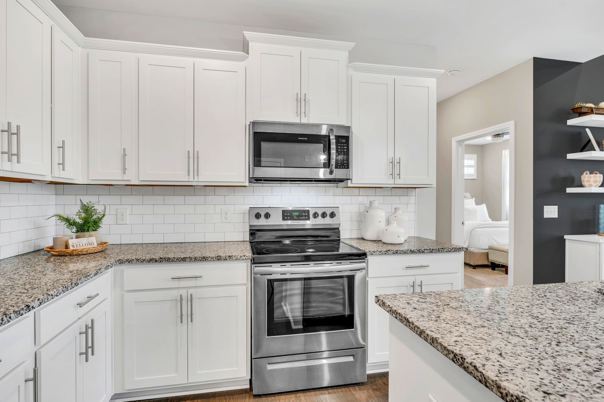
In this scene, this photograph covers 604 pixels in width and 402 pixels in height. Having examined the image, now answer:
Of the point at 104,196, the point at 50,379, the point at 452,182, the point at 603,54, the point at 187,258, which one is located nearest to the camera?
the point at 50,379

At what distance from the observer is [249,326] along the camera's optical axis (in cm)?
211

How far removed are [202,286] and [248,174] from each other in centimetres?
83

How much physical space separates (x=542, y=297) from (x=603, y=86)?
11.7 feet

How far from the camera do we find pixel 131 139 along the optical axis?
7.34 feet

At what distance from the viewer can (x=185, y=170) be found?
2297 mm

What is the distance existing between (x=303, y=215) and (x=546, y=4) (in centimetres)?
233

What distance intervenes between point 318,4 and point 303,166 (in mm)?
1154

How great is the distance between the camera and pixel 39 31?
173 centimetres

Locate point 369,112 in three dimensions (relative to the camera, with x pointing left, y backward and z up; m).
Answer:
(-0.53, -2.60, 0.69)

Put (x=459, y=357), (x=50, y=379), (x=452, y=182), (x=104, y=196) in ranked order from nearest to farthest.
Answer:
(x=459, y=357), (x=50, y=379), (x=104, y=196), (x=452, y=182)

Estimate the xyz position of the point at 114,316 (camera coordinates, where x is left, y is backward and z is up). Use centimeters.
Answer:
(109, -194, -67)

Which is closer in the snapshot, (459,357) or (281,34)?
(459,357)

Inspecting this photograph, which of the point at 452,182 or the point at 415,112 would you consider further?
the point at 452,182

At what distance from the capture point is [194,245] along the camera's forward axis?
2445mm

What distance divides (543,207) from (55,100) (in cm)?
405

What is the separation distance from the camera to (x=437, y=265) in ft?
7.89

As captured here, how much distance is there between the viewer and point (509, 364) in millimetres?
645

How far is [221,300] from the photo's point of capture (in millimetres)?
2064

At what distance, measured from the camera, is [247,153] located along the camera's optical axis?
2379 mm

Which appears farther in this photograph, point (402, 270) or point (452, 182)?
point (452, 182)

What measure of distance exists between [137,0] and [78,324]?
214 centimetres

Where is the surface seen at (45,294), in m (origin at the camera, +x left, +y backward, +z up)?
(0.97, -1.25, -0.35)
